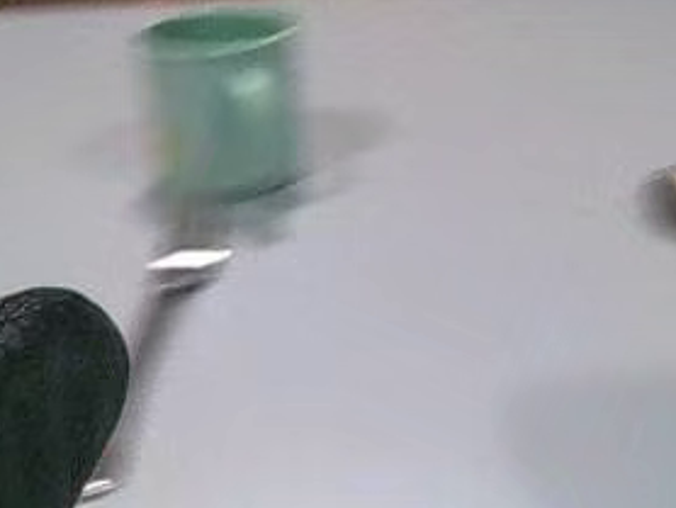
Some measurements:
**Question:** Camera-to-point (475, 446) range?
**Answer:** 12 inches.

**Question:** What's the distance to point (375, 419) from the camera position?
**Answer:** 12 inches.

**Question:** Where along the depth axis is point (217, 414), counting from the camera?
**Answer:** 13 inches.

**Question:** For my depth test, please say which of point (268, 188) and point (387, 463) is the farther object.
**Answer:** Point (268, 188).

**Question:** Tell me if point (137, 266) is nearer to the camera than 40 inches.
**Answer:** Yes.

